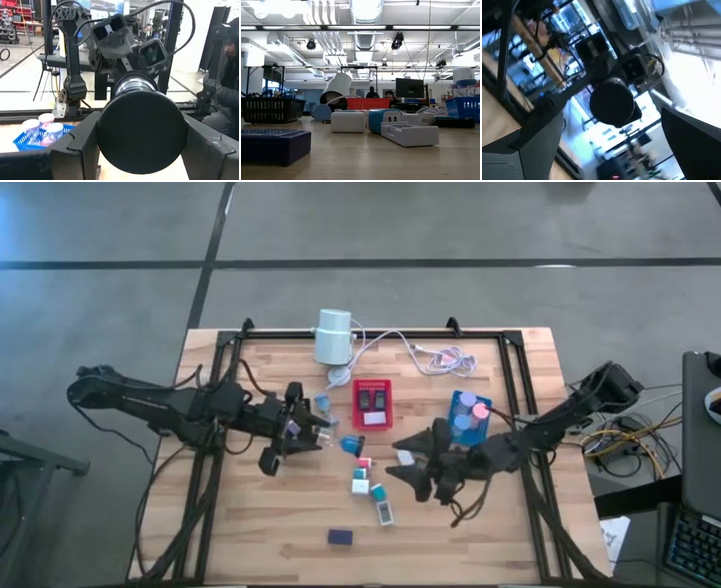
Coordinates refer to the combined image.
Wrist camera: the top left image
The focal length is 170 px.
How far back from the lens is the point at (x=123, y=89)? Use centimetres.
11.1 cm
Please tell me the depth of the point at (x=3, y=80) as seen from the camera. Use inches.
118.9 in
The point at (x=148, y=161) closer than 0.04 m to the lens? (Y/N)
N
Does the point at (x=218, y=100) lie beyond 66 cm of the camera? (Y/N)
Y
